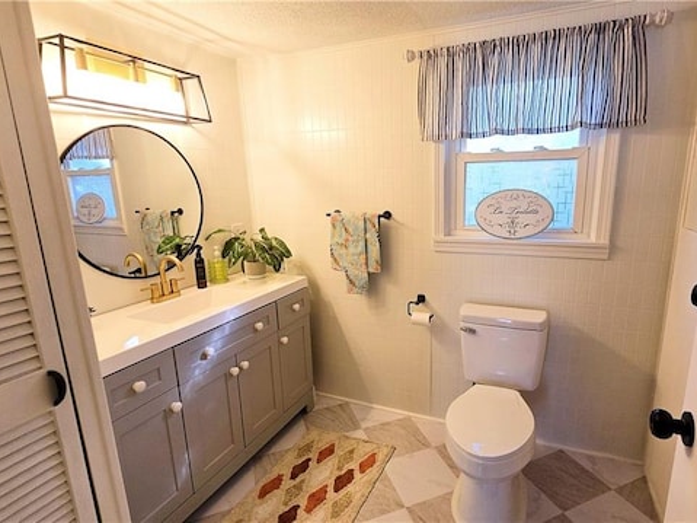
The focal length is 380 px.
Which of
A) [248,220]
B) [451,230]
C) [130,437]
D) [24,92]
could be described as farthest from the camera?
[248,220]

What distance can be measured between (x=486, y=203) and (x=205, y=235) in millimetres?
1598

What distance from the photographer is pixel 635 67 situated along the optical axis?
1435 mm

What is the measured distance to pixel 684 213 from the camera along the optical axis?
1444mm

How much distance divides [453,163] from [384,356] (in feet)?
4.02

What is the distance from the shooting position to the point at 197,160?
2.23 m

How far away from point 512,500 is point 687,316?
3.44 feet

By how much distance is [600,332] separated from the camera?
1.73 m

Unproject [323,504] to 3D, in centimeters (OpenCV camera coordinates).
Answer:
(-10, 111, 174)

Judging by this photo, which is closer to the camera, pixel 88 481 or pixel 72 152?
pixel 88 481

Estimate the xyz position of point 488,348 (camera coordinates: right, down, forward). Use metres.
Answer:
(0.70, 0.43, 1.80)

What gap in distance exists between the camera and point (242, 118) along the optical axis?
2.45 m

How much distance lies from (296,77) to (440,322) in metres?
1.65

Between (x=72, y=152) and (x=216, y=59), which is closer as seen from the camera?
(x=72, y=152)

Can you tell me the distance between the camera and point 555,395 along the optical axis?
1896mm

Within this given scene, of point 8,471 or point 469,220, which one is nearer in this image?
point 8,471

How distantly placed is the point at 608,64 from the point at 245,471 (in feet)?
8.39

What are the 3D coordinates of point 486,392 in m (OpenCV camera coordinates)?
(0.66, 0.62, 1.70)

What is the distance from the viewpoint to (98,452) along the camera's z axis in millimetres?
1018

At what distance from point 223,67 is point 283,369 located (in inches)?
70.0

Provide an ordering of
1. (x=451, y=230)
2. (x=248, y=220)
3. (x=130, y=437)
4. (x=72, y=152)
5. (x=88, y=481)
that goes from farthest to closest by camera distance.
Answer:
(x=248, y=220)
(x=451, y=230)
(x=72, y=152)
(x=130, y=437)
(x=88, y=481)

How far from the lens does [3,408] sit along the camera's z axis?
842mm

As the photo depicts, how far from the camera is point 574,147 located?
170cm
